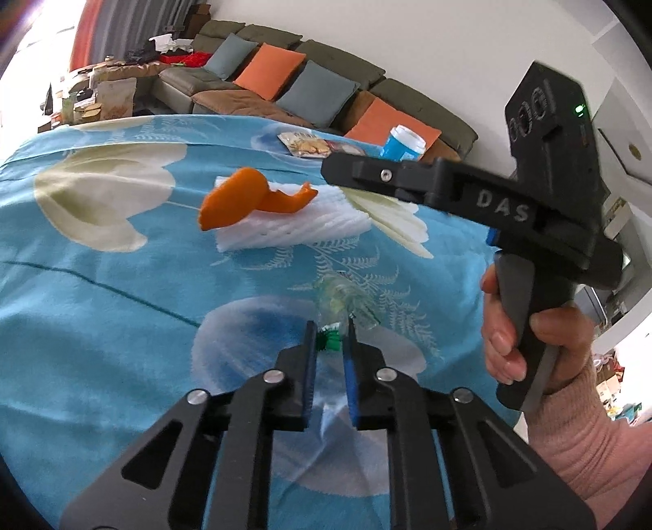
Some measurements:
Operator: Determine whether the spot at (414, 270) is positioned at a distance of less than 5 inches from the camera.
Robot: No.
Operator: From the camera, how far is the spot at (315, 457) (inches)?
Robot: 3.8 inches.
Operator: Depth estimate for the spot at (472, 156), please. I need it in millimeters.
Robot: 1305 millimeters.
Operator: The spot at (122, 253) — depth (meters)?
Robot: 0.114 meters.
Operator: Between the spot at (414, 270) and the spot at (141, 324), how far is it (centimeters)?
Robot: 22.1 centimeters.
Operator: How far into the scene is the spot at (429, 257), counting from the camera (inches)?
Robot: 10.2 inches.
